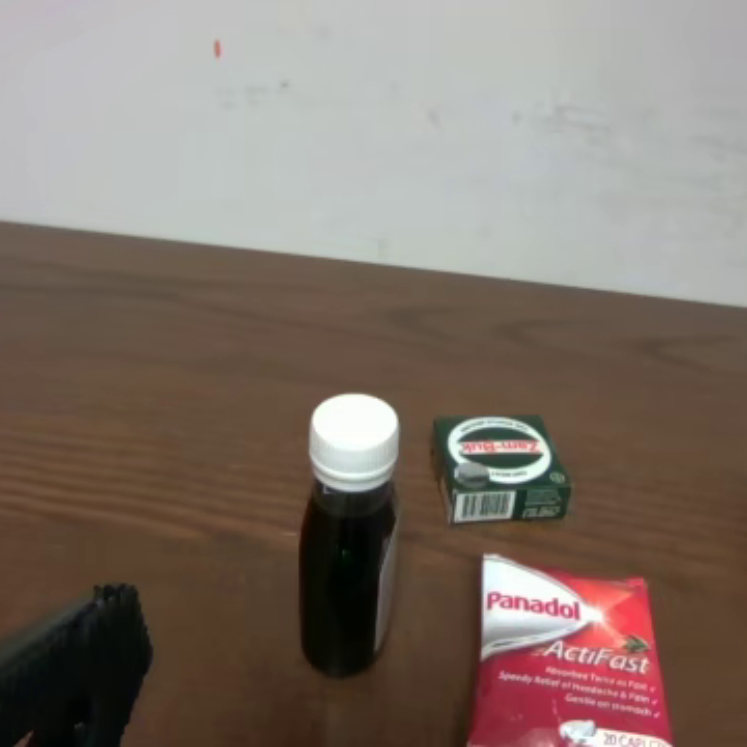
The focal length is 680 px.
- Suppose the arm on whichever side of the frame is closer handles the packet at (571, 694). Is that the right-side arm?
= yes
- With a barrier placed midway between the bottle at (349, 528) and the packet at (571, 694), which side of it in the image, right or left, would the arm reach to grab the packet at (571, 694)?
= right
